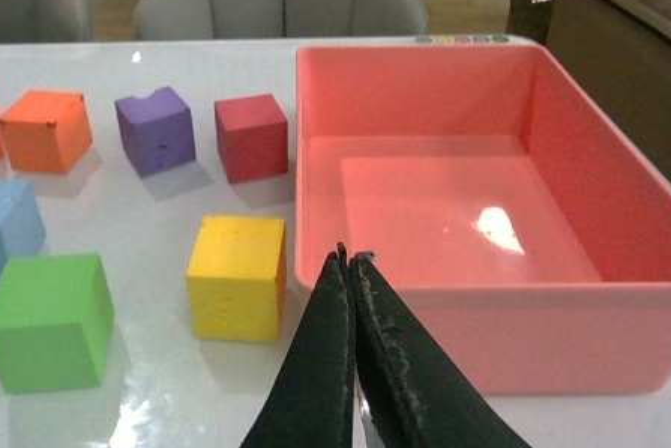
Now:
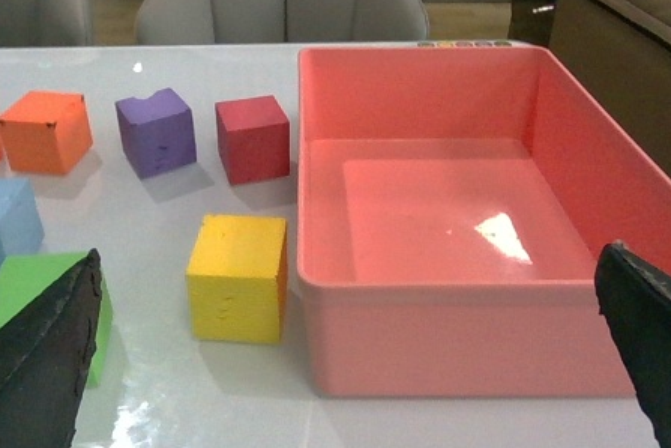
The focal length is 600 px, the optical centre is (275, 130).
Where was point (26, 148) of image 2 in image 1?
[27, 147]
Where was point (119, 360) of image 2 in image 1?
[121, 359]
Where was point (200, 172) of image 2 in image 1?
[199, 170]
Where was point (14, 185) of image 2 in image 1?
[15, 186]
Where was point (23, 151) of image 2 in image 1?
[24, 150]
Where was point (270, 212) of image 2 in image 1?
[269, 211]
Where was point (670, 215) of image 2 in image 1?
[662, 216]
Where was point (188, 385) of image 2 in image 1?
[189, 384]
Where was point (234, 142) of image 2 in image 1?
[233, 140]
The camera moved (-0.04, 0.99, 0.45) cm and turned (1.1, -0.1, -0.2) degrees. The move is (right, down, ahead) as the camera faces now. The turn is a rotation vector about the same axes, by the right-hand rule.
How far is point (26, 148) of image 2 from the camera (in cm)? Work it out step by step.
Same point in image 1: (27, 147)
Lens distortion: small
Without the rotation = (27, 147) rotated by (-1.1, 0.1, 0.2) degrees = (28, 158)
Disparity in y = 158 − 148 = 10 px
Pixels from centre = 158 − 130 = 28 px
Depth = (focal length × move down − pixels from centre × move ahead) ÷ disparity = (600 × 0.99 − 28 × 0.45) ÷ 10 = (594 − 12.6) ÷ 10 = 581.4 ÷ 10 = 58.1 cm
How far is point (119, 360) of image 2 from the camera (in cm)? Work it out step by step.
Same point in image 1: (121, 359)
Lens distortion: small
Without the rotation = (121, 359) rotated by (-1.1, 0.1, 0.2) degrees = (120, 372)
Disparity in y = 372 − 360 = 12 px
Pixels from centre = 372 − 130 = 242 px
Depth = (focal length × move down − pixels from centre × move ahead) ÷ disparity = (600 × 0.99 − 242 × 0.45) ÷ 12 = (594 − 108.9) ÷ 12 = 485.1 ÷ 12 = 40.4 cm
